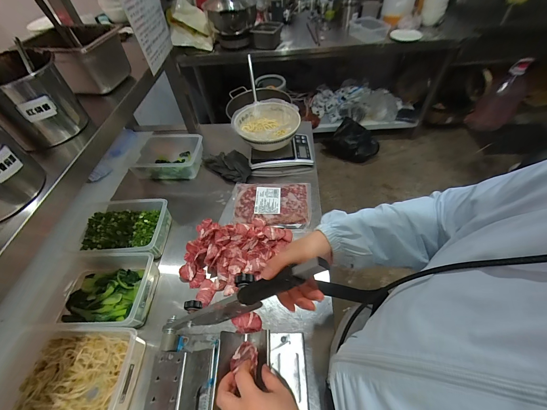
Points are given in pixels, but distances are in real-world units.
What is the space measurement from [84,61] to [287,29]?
1543 mm

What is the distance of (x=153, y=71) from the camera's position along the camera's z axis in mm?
638

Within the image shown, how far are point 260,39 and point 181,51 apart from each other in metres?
0.489

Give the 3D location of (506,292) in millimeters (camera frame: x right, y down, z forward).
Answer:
(170, 64, 177)

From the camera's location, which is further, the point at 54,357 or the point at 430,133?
the point at 430,133

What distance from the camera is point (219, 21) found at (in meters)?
1.380

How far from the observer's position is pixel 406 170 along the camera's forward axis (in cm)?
195.2

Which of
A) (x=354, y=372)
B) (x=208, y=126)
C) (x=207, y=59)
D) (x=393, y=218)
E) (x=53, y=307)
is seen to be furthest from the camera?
(x=207, y=59)

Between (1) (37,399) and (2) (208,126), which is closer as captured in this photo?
(1) (37,399)

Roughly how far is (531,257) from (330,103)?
2.100 metres

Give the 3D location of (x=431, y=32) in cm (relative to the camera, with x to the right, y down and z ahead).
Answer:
(95.8, -104.8, 147.4)

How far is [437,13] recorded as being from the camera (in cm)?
144.4

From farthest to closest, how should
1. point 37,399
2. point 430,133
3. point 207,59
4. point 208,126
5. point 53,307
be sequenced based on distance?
point 430,133 → point 207,59 → point 208,126 → point 53,307 → point 37,399

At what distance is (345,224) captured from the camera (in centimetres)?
32.1

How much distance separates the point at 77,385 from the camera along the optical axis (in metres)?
0.448

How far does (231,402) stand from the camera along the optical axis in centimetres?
32.2

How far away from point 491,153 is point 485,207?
2.356m

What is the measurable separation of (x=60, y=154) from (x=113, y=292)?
0.312m

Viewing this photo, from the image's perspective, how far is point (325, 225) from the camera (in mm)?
335

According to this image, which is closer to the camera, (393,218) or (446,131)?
(393,218)

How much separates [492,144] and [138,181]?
8.493ft

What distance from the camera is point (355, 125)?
188.2 centimetres

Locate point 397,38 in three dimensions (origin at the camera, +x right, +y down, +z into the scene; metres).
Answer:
(0.752, -1.010, 1.471)
